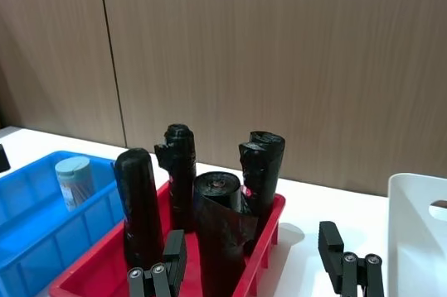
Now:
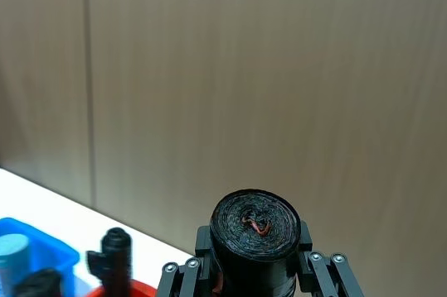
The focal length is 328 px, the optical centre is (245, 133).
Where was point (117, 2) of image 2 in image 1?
out of view
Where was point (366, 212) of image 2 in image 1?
[387, 91]
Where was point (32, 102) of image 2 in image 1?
[50, 54]
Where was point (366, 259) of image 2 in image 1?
[390, 134]
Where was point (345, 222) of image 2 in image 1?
[369, 104]
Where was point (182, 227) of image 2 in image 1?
[216, 145]
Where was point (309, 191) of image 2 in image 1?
[334, 83]
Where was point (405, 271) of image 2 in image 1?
[425, 137]
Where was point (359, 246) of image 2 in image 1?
[383, 124]
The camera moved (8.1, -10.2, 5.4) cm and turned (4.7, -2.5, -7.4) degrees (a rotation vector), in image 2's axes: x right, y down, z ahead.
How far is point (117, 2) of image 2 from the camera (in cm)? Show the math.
Same point in image 1: out of view, so can't triangulate
Depth ≈ 54.9 cm
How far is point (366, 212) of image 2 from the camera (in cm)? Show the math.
Same point in image 1: (387, 91)
Lens distortion: small
With the camera's turn undone = (387, 91) rotated by (-4.7, 2.5, 7.4) degrees = (406, 137)
Shift in y = 137 − 212 = -75 px
Pixels from centre = 137 − 133 = 4 px
Depth = (focal length × move down − pixels from centre × move ahead) ÷ shift = (328 × (-10.2) − 4 × 5.4) ÷ (-75) = (-3345.6 − 21.6) ÷ (-75) = -3367.2 ÷ (-75) = 44.9 cm
